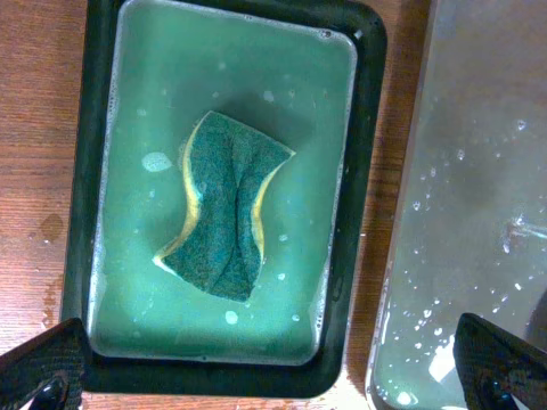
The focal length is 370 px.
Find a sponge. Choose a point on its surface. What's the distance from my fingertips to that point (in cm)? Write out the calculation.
Where the fingertips would meet: at (272, 337), depth ≈ 9.5 cm
Sponge: at (234, 158), depth ≈ 25.6 cm
Forward = object depth - fingertip depth = 25.6 - 9.5 = 16.1 cm
Right of the fingertips ≈ -2.8 cm
Down from the fingertips ≈ -6.6 cm
Straight-line distance = √(forward² + right² + down²) = √(16.1² + (-2.8)² + (-6.6)²) = 17.6 cm
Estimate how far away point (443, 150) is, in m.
0.308
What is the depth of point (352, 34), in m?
0.266
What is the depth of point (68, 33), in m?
0.255
